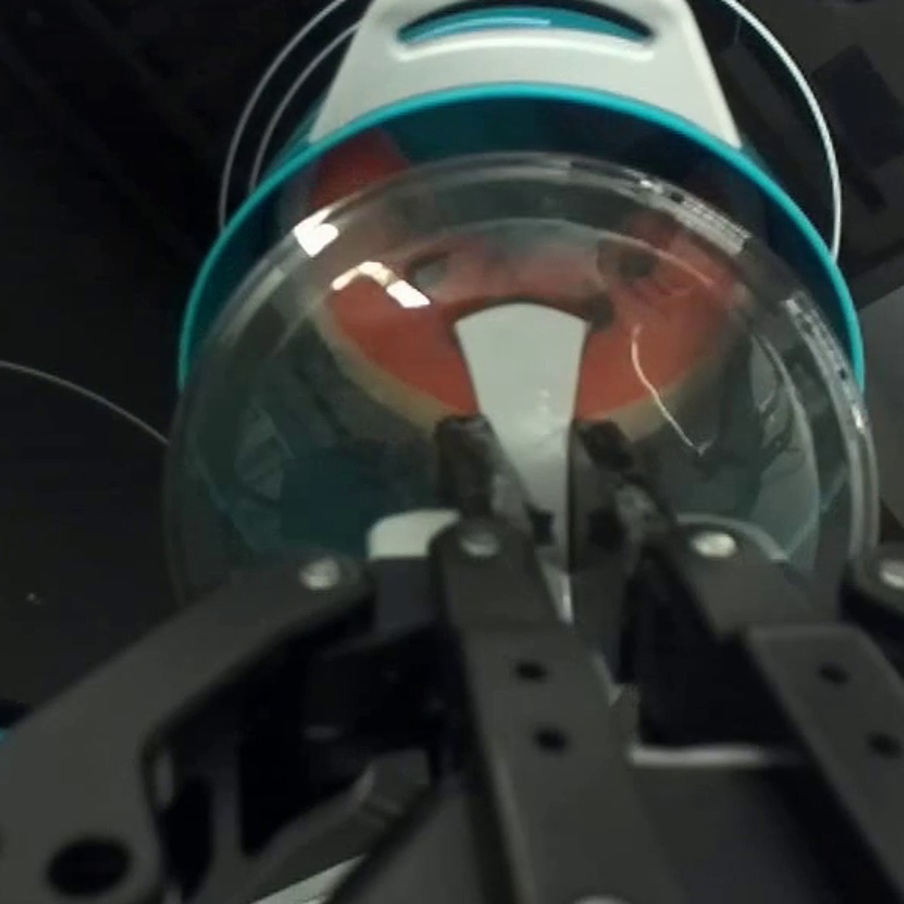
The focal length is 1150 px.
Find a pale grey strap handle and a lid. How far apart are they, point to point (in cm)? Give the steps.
Pale grey strap handle: pixel (653, 71), depth ≈ 16.6 cm
Lid: pixel (520, 289), depth ≈ 16.8 cm
Offset in the image plane ≈ 3.7 cm
Depth offset = 16.8 − 16.6 = 0.2 cm
Straight-line distance = √(offset in the image plane² + depth offset²) = √(3.7² + 0.2²) = 3.7 cm
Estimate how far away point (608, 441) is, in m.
0.157
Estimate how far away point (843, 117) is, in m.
0.242
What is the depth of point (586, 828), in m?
0.077
